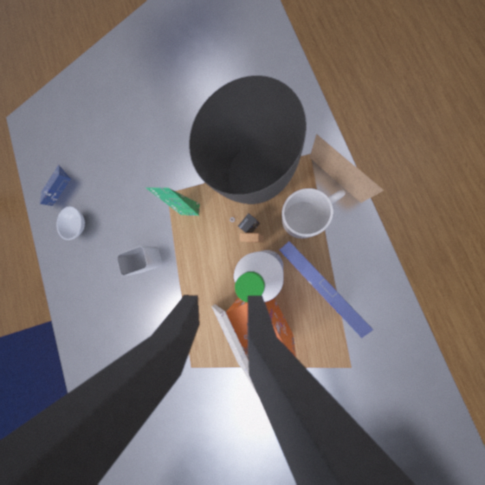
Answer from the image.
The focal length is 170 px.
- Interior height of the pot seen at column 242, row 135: 12.8 cm
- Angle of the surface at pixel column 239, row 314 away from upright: 90°
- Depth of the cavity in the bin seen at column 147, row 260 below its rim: 4.6 cm
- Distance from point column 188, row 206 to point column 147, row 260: 15.6 cm
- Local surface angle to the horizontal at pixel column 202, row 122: 89°
